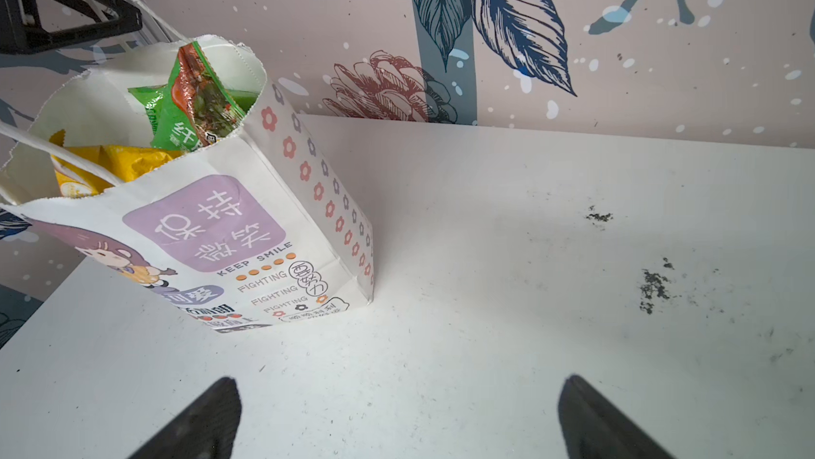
[request] Would the green packet at (194,111) be on the right or left hand side of a person facing the camera head-on?
[reply] right
[request] If the gripper must move toward the yellow packet at (130,161), should it shift left or right in the camera image?
[reply] left
[request] From the camera's view, to sweep the yellow packet at (130,161) away from the gripper, do you sweep to the right?
[reply] no
[request] Answer false or true: in the wrist camera view, the gripper is to the left of the green packet at (194,111).
[reply] false
